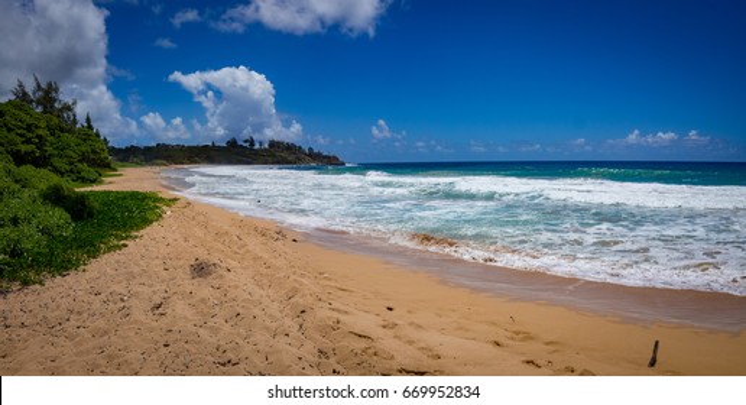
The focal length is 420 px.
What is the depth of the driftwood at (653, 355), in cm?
456.6
